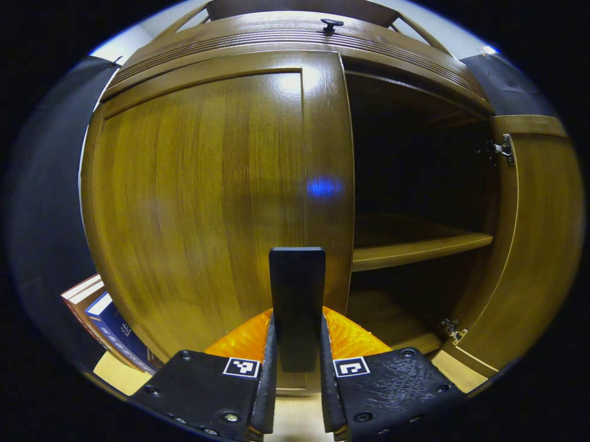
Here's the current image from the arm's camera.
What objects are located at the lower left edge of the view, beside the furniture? They are books, one of which has a dark blue cover.
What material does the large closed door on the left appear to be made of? Brown wood
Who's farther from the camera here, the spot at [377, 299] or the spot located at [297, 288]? The spot at [377, 299] is deeper.
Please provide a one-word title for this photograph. Cabinet
